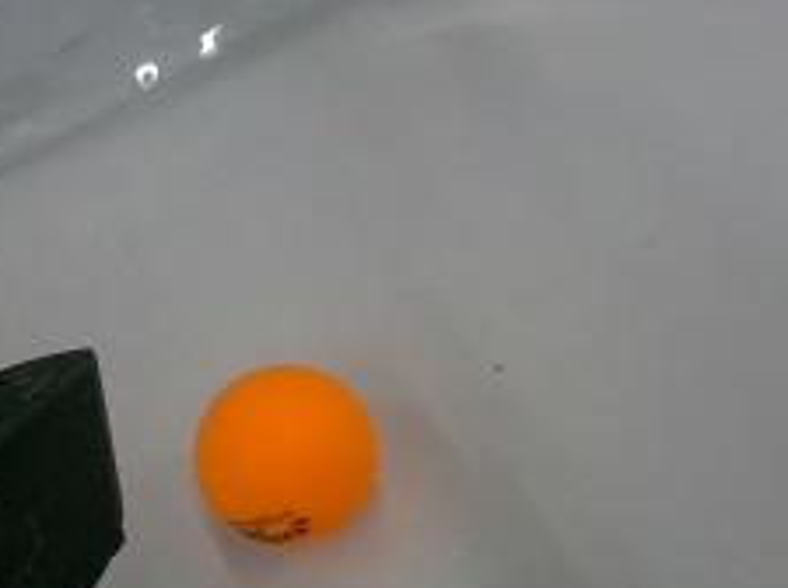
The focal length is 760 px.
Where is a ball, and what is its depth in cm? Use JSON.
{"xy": [285, 435], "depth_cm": 15.4}
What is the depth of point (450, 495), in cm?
18.5
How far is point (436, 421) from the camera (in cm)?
19.5
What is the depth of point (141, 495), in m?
0.188
